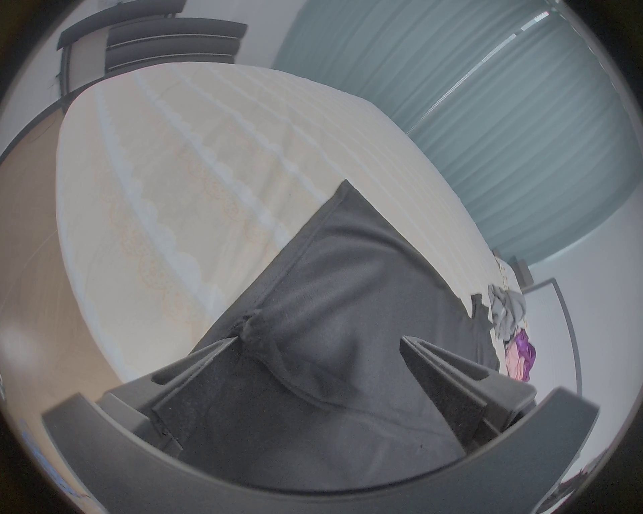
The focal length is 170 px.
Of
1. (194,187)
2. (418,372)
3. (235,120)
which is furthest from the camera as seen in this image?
(235,120)

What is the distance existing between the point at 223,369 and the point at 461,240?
2.120 feet

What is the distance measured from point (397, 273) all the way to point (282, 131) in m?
0.25

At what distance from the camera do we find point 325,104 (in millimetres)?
370

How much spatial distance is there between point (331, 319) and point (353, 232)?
0.09 metres

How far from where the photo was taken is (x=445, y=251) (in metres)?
0.33

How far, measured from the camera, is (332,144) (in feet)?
0.87

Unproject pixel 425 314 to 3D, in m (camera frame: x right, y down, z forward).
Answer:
(0.136, 0.074, 0.198)

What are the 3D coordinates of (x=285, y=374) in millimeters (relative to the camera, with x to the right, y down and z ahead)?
(-23, 77, 100)

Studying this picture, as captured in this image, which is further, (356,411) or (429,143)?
(429,143)

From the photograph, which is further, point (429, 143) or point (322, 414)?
point (429, 143)

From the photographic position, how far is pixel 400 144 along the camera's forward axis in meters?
0.59

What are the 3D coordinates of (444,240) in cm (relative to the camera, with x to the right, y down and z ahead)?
(28.9, -3.8, 35.3)

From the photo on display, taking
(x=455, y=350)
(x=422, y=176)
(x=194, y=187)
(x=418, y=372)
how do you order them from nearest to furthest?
(x=418, y=372) < (x=194, y=187) < (x=455, y=350) < (x=422, y=176)

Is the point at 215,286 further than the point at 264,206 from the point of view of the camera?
No

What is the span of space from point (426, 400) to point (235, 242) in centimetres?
25.9

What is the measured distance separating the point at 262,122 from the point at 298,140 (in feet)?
0.19

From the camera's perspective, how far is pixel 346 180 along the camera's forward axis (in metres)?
0.22

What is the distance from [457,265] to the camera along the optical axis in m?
0.34

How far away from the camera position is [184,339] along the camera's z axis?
0.272 feet

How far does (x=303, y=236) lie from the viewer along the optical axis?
154 mm

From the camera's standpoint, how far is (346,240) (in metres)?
0.17

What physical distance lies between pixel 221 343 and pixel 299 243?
3.85 inches
